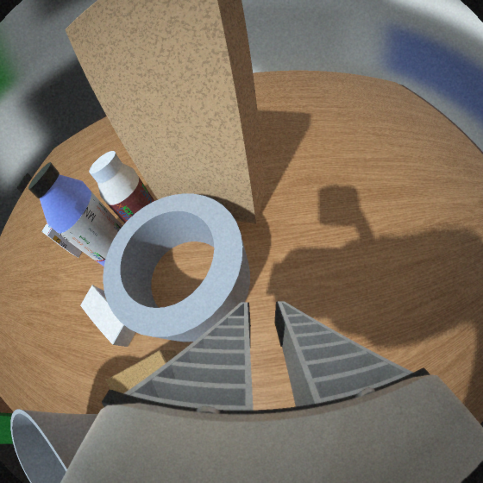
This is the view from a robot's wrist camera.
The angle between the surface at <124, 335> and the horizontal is 90 deg.
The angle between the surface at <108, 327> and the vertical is 90 deg.
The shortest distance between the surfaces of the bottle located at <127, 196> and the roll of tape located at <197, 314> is 20 millimeters.
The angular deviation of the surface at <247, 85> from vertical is 0 deg.
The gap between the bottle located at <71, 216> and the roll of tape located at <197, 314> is 28 millimeters.
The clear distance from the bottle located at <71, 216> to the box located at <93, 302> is 29 millimeters.
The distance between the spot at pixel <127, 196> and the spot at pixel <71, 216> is 56 millimeters.
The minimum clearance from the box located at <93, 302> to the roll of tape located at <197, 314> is 6 millimeters.
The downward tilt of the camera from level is 59 deg.
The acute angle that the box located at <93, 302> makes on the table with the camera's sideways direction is 28 deg.
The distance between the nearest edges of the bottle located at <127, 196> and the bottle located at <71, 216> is 4 millimeters.
